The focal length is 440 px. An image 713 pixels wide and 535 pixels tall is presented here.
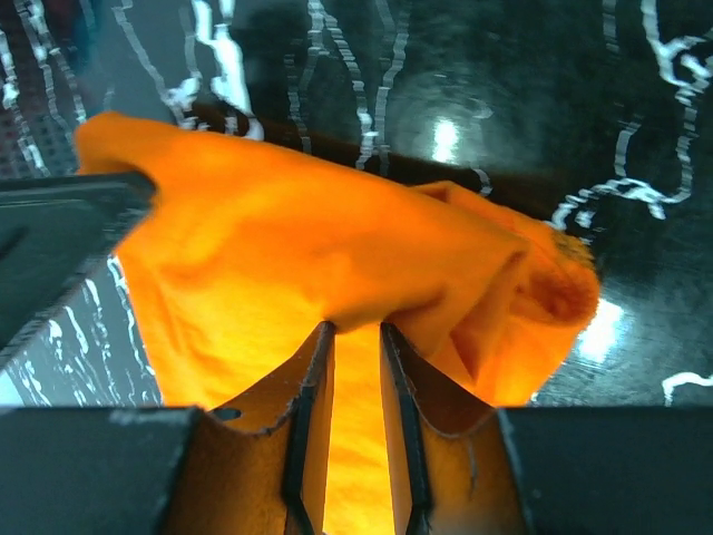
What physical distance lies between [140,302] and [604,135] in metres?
0.224

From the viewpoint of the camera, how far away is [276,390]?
8.7 centimetres

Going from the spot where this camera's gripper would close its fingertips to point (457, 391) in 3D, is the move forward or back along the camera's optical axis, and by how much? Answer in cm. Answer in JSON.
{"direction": "back", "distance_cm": 6.3}

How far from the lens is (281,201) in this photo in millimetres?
153

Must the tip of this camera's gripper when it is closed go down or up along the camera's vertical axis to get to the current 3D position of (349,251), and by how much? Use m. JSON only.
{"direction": "up", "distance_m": 0.026}

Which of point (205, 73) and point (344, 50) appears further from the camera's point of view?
point (205, 73)

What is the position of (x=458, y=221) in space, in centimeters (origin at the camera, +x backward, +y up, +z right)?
(-12.6, 1.5, 2.8)

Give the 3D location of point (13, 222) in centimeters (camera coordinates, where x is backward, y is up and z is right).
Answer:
(-13.3, 1.5, -10.7)

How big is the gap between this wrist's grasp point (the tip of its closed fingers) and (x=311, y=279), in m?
0.023

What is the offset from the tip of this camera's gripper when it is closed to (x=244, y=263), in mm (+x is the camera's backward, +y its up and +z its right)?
(-16, 23, -42)

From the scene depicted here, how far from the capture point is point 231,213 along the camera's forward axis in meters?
0.165

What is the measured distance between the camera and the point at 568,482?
0.031 metres

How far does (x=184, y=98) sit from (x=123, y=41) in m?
0.041

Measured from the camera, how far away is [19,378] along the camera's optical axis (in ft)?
1.926

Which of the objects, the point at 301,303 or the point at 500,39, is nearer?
the point at 500,39

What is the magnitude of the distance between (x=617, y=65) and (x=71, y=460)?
12.9 centimetres

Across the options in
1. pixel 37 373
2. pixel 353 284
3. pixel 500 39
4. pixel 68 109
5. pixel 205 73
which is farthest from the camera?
pixel 37 373

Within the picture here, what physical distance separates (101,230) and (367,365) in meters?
0.105

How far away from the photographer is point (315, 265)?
148 millimetres

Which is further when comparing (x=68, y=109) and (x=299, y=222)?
(x=68, y=109)

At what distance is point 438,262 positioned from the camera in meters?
0.129

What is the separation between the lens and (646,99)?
0.347 ft

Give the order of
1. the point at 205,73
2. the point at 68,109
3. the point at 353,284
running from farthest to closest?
1. the point at 68,109
2. the point at 205,73
3. the point at 353,284

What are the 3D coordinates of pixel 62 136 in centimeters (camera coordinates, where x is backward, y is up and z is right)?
(-25.7, 8.1, -17.7)

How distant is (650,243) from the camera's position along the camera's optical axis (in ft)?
0.390

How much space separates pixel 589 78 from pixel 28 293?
0.176 meters

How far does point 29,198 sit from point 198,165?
0.057 m
